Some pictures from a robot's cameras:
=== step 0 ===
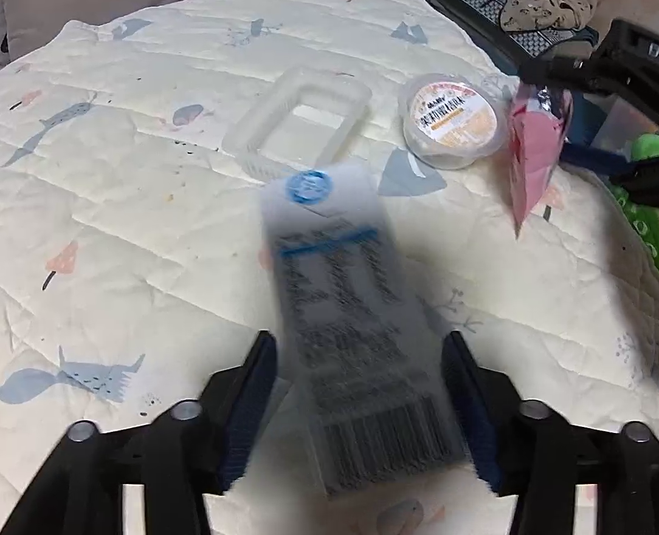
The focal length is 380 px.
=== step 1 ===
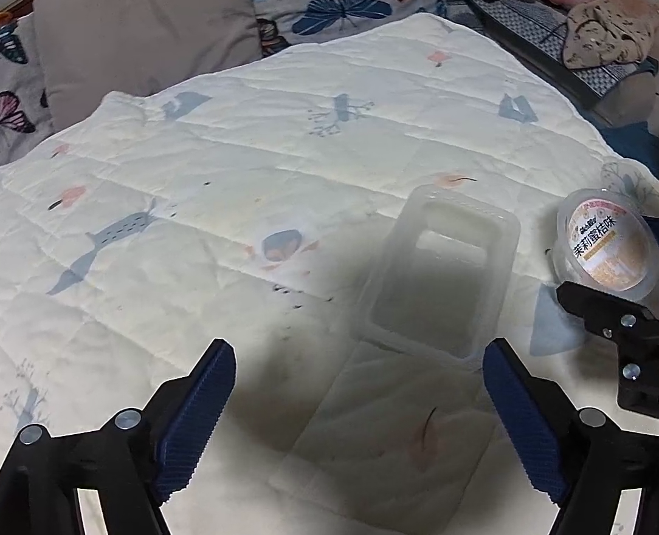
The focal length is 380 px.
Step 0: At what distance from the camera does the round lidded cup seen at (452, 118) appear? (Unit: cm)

Roughly 21.1 cm from the viewpoint.

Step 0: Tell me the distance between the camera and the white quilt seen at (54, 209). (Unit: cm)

19.0 cm or so.

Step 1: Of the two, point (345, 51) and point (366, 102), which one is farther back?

Point (345, 51) lies farther out.

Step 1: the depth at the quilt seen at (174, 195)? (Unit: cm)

Looks like 23.4 cm.

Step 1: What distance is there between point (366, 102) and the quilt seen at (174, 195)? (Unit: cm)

I get 16.4 cm.

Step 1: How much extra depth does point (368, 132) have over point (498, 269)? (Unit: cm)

Roughly 6.7 cm.

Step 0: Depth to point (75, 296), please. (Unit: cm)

Approximately 16.8 cm.

